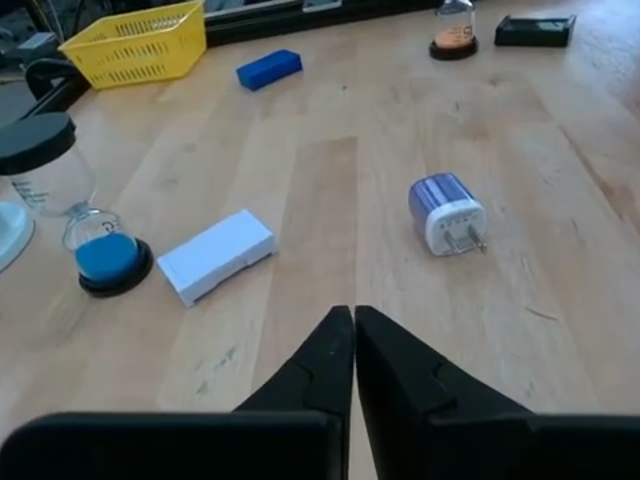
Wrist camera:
(1) I want the one farther from the camera, the spot at pixel (x=535, y=300) or the spot at pixel (x=286, y=232).
Solution: the spot at pixel (x=286, y=232)
(2) Please compute the straight-line distance between the spot at pixel (x=383, y=348) and the spot at pixel (x=227, y=394). Use m.
Solution: around 0.132 meters
(3) Hey, which is nearer the camera, the spot at pixel (x=3, y=192) or the spot at pixel (x=194, y=400)?
Solution: the spot at pixel (x=194, y=400)
(4) Is the spot at pixel (x=227, y=394) farther from the camera than the spot at pixel (x=252, y=223), or is it the other way around?
Solution: the spot at pixel (x=252, y=223)
(5) Any idea how far the spot at pixel (x=535, y=300) is from the spot at pixel (x=3, y=192)? Use m.
Solution: around 0.422 meters
(6) please estimate depth for the spot at pixel (x=383, y=348)
Use m.
Solution: around 0.080 meters
(7) Give the 3D distance separating the spot at pixel (x=194, y=400) and the spot at pixel (x=286, y=232). Use m.
Solution: around 0.112 meters
